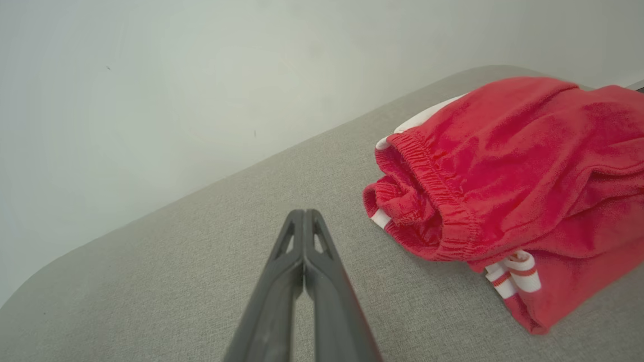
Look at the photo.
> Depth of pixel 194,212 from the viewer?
I'd say 328 mm.
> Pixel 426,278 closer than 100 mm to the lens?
No
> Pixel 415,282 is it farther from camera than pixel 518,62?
No
